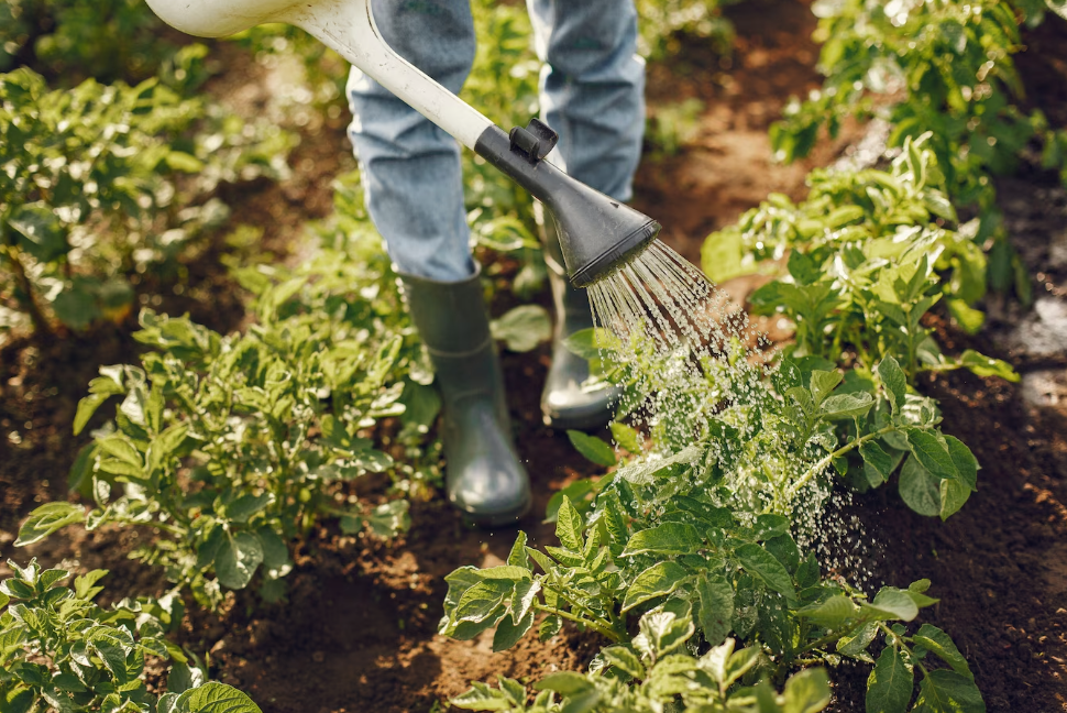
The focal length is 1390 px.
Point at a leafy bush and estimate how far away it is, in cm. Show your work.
Location: (249, 432)
Endpoints: (21, 541), (404, 337)
Span in pixels = √((404 − 21)² + (541 − 337)²) = 434 px
Actual span ≈ 50.2 cm
Distance = focal length × actual span / span in pixels = 1390 × 50.2 / 434 = 160.8 cm
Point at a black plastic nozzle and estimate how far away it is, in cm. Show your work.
Location: (571, 205)
Endpoints: (490, 128), (628, 260)
Span in pixels = √((628 − 490)² + (260 − 128)²) = 191 px
Actual span ≈ 18.6 cm
Distance = focal length × actual span / span in pixels = 1390 × 18.6 / 191 = 135.4 cm
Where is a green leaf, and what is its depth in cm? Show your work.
Location: (664, 540)
Endpoints: (626, 545), (702, 537)
Span in pixels = √((702 − 626)² + (545 − 537)²) = 76 px
Actual span ≈ 7.1 cm
Distance = focal length × actual span / span in pixels = 1390 × 7.1 / 76 = 129.9 cm
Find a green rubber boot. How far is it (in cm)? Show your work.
Location: (471, 402)
Endpoints: (442, 283), (499, 525)
Span in pixels = √((499 − 442)² + (525 − 283)²) = 249 px
Actual span ≈ 30.6 cm
Distance = focal length × actual span / span in pixels = 1390 × 30.6 / 249 = 170.8 cm
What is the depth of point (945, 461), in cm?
136.2
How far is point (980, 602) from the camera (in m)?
1.493
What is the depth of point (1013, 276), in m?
1.860
